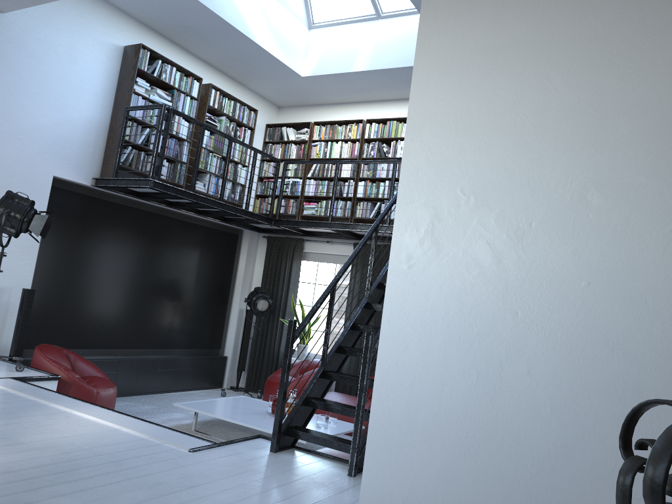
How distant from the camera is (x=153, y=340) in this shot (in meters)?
7.66

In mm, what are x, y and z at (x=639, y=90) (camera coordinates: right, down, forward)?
(1327, -602, 2542)

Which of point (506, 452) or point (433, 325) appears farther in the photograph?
point (433, 325)

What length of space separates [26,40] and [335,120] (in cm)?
439

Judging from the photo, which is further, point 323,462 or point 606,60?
point 323,462

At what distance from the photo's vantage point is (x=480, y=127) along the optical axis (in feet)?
9.43

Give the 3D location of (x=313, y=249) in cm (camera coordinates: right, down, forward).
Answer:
(-34, 32, 874)

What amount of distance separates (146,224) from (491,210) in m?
5.65

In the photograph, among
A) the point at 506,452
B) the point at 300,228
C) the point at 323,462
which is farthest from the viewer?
the point at 300,228

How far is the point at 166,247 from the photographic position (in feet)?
25.5

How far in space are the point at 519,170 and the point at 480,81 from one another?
0.52 meters

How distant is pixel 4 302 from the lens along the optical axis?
5.81 meters

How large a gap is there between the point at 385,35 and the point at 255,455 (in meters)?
5.69

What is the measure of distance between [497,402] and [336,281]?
1784 millimetres

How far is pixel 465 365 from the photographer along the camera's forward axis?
270 centimetres

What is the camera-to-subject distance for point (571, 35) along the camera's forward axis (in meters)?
2.73

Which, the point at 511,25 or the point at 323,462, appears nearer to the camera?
the point at 511,25

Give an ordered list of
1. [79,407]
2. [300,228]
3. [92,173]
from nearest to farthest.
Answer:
1. [79,407]
2. [92,173]
3. [300,228]

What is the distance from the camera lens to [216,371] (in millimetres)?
8648

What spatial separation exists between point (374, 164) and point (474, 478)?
5.93 metres

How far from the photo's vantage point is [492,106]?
9.39 feet

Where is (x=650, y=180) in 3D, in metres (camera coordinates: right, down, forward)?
(1.33, -0.20, 2.46)

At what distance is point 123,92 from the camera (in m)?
6.73
